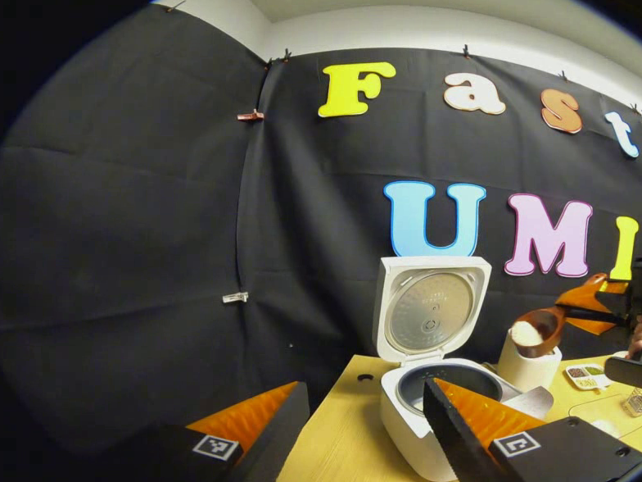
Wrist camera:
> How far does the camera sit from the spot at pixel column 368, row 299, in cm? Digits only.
81.1
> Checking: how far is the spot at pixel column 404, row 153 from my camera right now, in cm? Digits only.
78.2
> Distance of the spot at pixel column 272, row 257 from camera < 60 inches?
yes
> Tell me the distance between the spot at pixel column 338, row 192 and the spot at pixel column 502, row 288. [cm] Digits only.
64.9
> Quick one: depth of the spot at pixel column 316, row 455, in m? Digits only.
0.344
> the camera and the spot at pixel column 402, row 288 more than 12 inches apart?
yes
